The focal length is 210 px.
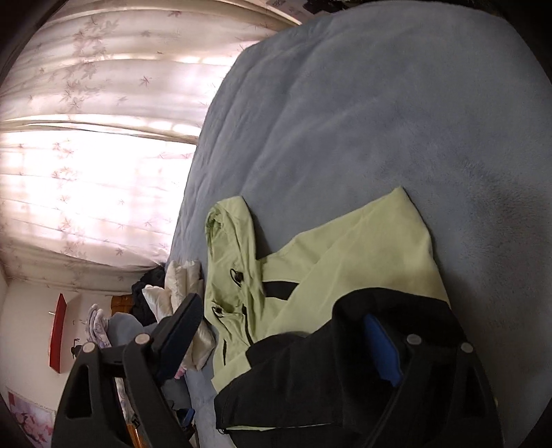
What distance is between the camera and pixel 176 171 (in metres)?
1.083

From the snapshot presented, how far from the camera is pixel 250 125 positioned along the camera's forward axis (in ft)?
1.382

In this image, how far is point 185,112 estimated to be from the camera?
0.872m

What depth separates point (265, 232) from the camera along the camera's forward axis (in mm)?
324

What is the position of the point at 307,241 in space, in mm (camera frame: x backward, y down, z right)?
(-236, 5, 35)

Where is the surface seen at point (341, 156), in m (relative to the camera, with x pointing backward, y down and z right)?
(-0.210, -0.088, 0.069)

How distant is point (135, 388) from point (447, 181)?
206 millimetres

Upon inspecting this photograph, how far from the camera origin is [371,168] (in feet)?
0.576

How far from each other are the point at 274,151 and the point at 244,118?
20.9 centimetres

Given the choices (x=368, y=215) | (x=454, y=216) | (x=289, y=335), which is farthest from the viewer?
(x=289, y=335)

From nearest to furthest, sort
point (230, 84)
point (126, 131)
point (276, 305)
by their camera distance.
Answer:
point (276, 305) < point (230, 84) < point (126, 131)

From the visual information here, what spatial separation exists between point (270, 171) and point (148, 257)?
1444 mm

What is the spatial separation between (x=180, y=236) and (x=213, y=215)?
2.018 feet

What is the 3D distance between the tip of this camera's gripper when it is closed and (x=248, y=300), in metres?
0.212

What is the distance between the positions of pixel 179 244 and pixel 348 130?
999mm

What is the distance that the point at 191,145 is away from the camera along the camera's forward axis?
40.31 inches

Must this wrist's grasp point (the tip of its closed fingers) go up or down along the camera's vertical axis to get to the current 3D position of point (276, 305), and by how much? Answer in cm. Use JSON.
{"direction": "down", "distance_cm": 5.6}

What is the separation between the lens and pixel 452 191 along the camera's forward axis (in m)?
0.110

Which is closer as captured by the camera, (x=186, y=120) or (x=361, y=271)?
(x=361, y=271)

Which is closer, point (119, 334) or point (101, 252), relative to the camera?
point (119, 334)

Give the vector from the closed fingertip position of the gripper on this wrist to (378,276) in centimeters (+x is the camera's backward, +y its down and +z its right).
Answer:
(-2.0, -0.6, 7.8)

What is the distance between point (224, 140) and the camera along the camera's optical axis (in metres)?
0.562

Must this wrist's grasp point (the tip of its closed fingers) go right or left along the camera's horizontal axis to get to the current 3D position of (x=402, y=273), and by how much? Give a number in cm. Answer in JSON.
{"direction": "right", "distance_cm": 9.1}

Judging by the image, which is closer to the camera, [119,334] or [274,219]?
[274,219]

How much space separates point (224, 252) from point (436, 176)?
1.207 ft

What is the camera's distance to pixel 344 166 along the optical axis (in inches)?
8.09

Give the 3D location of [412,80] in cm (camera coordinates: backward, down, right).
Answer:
(-12.6, -14.9, 12.8)
